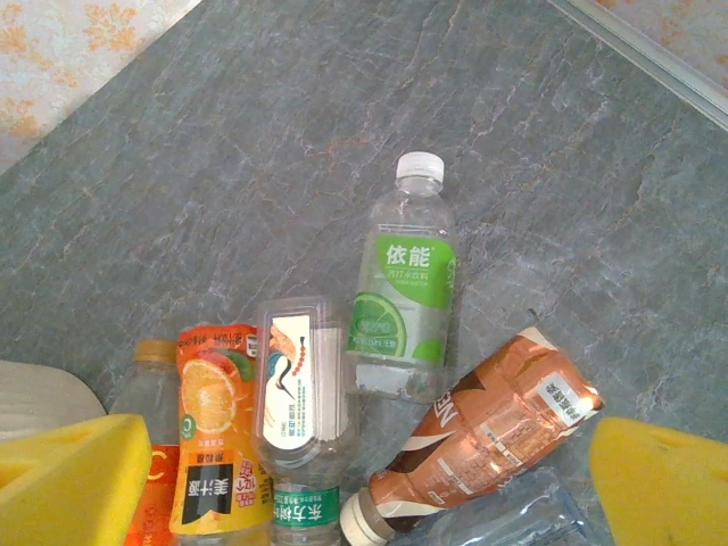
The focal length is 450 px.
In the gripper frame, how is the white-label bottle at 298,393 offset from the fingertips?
4.1 centimeters to the left; 10.7 centimeters down; 13.4 centimeters forward
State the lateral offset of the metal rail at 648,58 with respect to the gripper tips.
20.3 centimeters to the right
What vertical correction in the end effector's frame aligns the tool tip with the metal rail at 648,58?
7.0 centimeters up
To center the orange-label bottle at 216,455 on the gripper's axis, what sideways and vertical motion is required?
9.2 centimeters to the left; 14.6 centimeters down
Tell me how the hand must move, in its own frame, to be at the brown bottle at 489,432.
6.1 centimeters to the right; 10.0 centimeters down; 9.7 centimeters forward
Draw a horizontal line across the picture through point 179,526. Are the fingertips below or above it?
Above
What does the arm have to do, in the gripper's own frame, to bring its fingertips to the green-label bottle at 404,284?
2.1 centimeters to the right; 5.0 centimeters down; 16.2 centimeters forward
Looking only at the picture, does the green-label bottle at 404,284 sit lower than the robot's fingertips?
No
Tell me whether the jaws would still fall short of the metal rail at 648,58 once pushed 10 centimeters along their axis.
Yes
